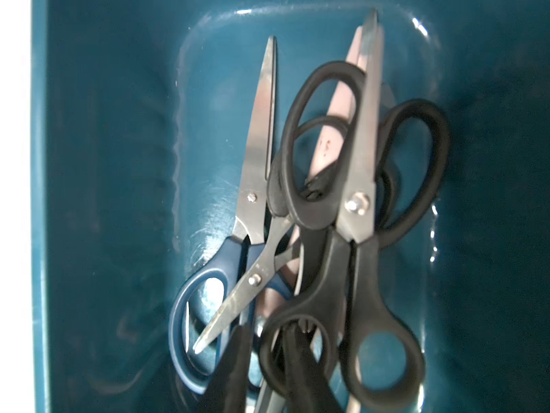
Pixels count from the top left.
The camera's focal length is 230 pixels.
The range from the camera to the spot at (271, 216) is 4.6 in.
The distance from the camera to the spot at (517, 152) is 3.5 in.
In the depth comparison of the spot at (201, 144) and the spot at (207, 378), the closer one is the spot at (207, 378).
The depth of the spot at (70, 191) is 2.9 in.
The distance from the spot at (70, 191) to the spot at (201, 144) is 2.6 in.
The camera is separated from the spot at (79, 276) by 3.0 in.
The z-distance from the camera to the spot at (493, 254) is 3.8 in.
